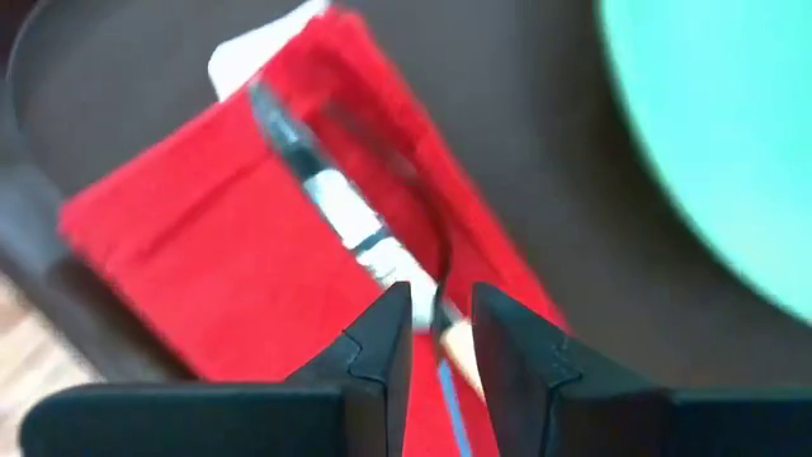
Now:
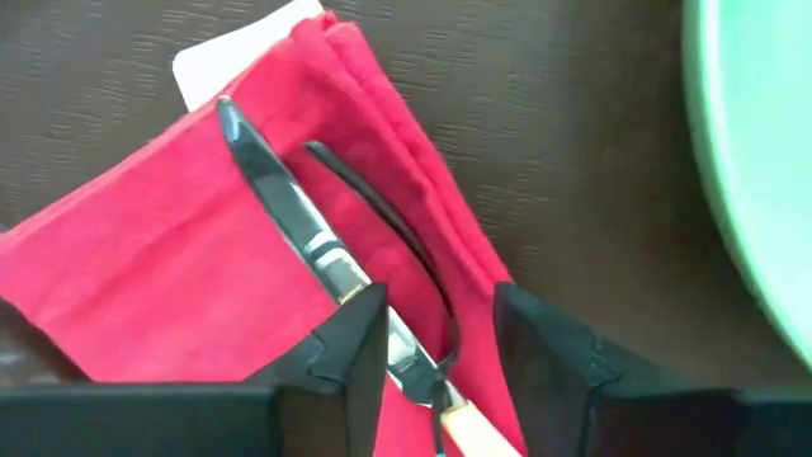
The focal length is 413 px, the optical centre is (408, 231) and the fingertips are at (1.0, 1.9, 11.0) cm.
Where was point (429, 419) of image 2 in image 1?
[431, 342]
